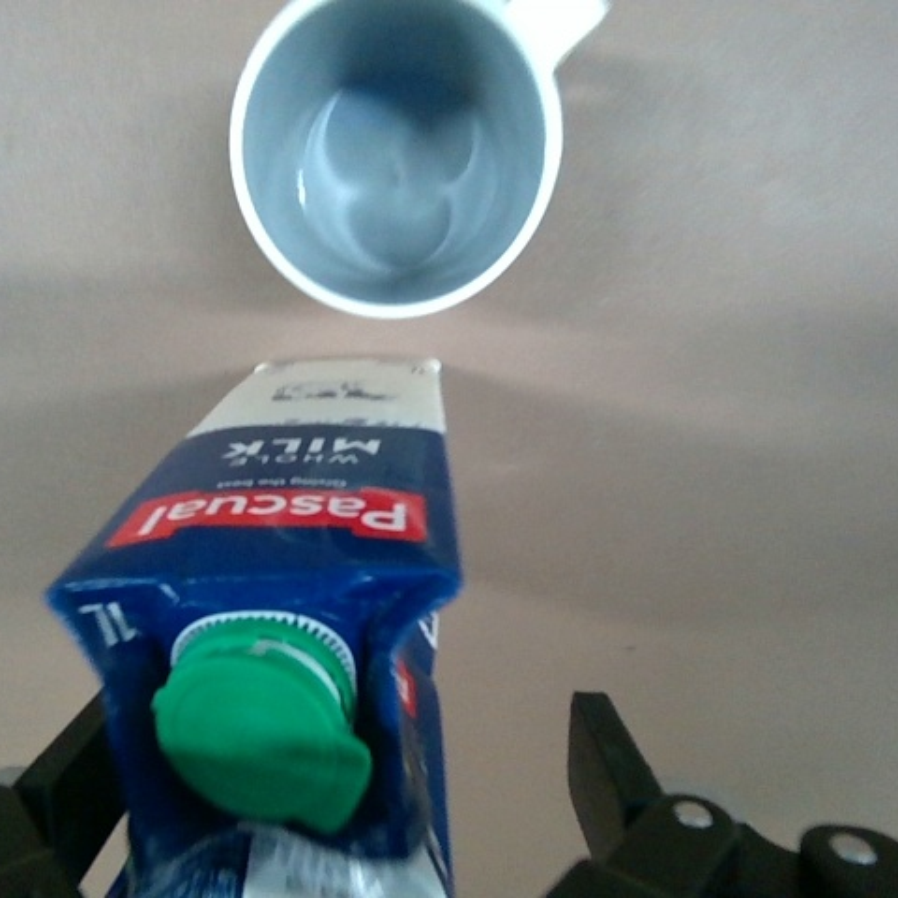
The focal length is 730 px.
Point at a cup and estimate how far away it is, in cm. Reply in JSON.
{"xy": [399, 122], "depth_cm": 26.0}
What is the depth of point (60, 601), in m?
0.11
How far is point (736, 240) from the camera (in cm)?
27.1
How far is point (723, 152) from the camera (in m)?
0.26
